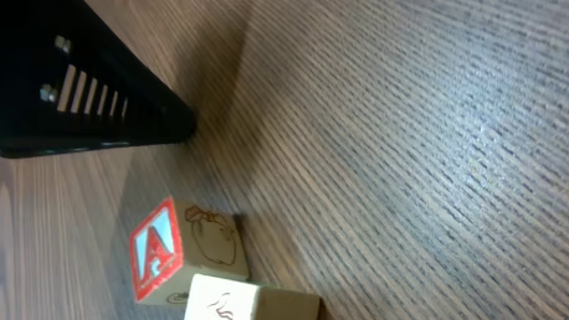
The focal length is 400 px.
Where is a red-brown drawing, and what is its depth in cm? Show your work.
Location: (213, 231)
Opposite edges: (201, 209), (229, 265)
Apparent span = √((229 - 201)² + (265 - 209)²) = 63 px
Real span ≈ 2.4 cm
Distance = focal length × real span / apparent span = 400 × 2.4 / 63 = 15.2 cm
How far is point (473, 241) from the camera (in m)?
0.10
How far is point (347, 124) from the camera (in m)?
0.14
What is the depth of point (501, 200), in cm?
10.1
